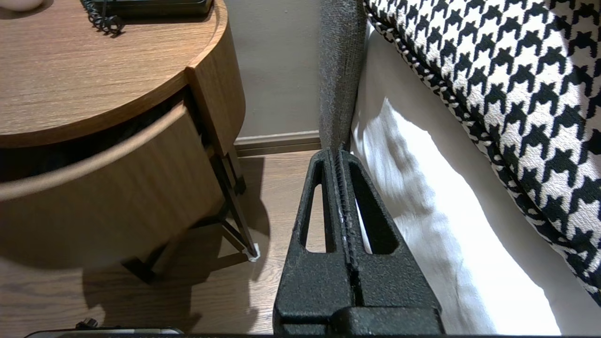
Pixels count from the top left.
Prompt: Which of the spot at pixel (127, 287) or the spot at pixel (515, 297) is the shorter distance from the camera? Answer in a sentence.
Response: The spot at pixel (127, 287) and the spot at pixel (515, 297) differ in depth, and the closer of them is the spot at pixel (515, 297).

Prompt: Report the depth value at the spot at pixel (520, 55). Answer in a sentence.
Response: The distance from the camera to the spot at pixel (520, 55) is 188 mm.

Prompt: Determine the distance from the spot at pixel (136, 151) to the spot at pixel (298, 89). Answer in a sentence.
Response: Between the spot at pixel (136, 151) and the spot at pixel (298, 89), the distance is 620 mm.

